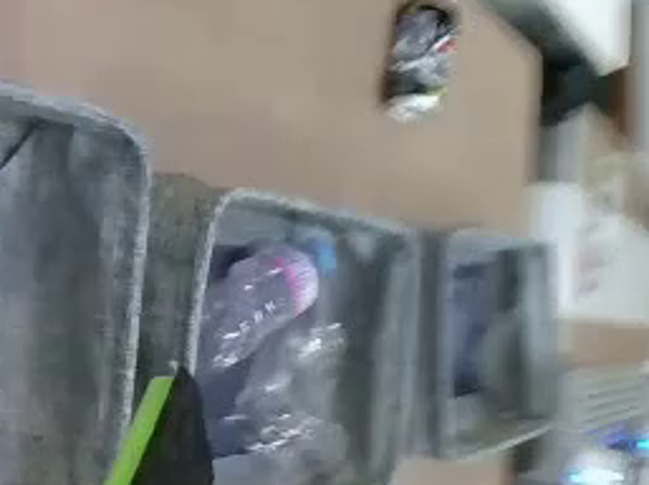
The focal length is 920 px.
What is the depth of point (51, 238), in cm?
46.6
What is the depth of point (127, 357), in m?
0.438
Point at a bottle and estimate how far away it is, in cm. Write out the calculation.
Location: (271, 286)
Opposite edges: (228, 273), (275, 332)
Size in the image = sqrt((275 - 228)**2 + (332 - 273)**2) = 75 px
Physical size ~ 5.1 cm
Distance from the camera = focal length * physical size / size in the image = 920 * 5.1 / 75 = 62.6 cm
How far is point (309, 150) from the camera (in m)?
0.741
